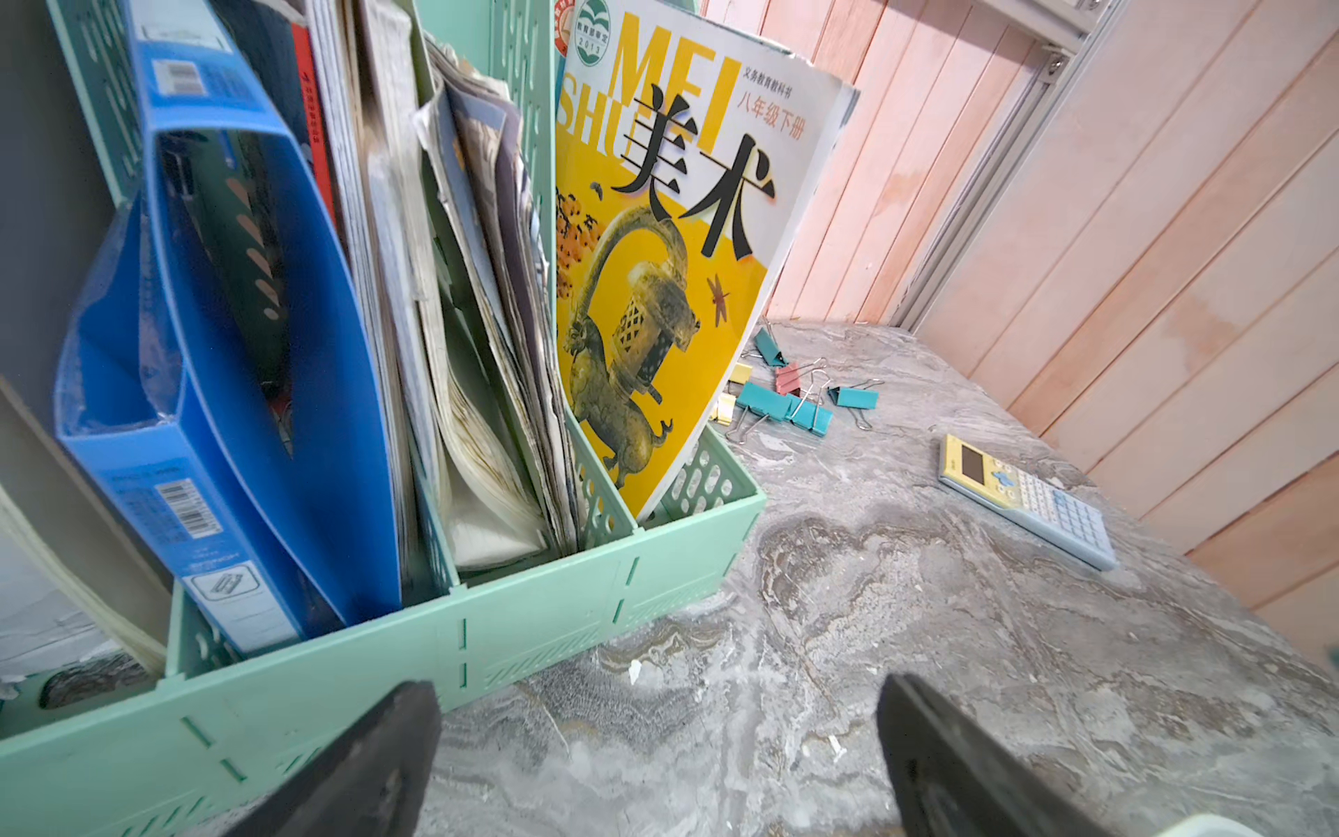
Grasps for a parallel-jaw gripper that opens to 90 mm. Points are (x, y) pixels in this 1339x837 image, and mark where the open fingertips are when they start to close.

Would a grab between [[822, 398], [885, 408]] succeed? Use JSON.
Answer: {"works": true}

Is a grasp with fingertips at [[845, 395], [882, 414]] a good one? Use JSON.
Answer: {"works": false, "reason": "slips"}

